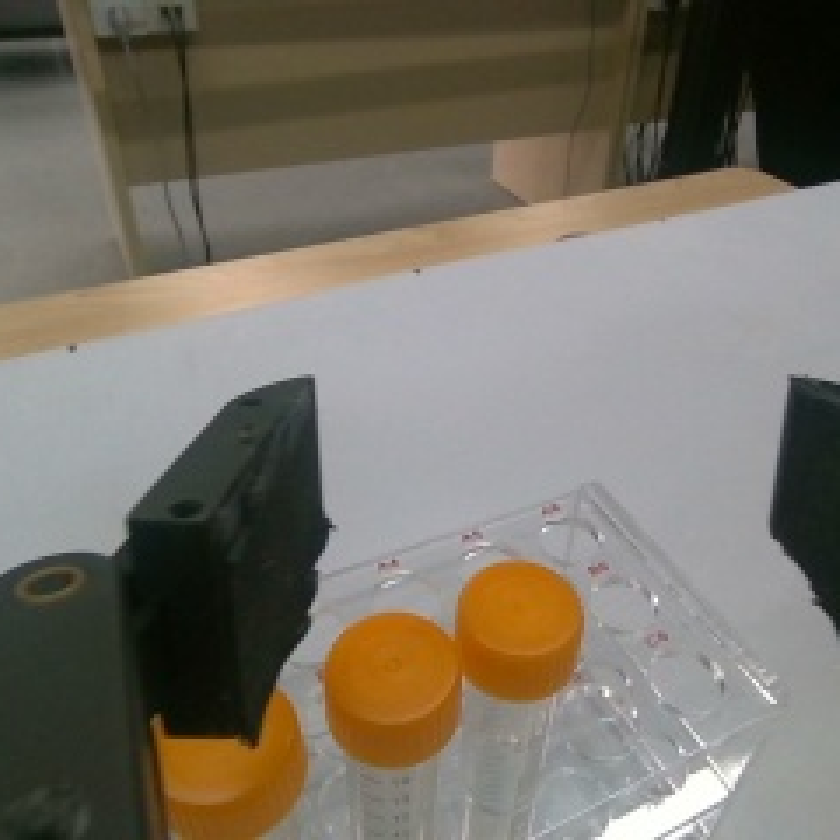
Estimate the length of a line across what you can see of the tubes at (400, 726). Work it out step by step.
True size: about 1.9 cm
Edge pixels: (330, 726), (456, 726)
Apparent size = 456 - 330 = 126 px
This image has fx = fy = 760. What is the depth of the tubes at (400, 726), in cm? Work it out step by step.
Distance from the camera = focal length * true size / apparent size = 760 * 1.9 / 126 = 11.5 cm
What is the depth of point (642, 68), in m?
1.763
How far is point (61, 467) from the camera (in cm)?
32.1
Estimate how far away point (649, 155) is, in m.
1.864
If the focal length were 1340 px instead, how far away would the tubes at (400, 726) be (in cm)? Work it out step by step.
Distance from the camera = focal length * true size / apparent size = 1340 * 1.9 / 126 = 20.2 cm
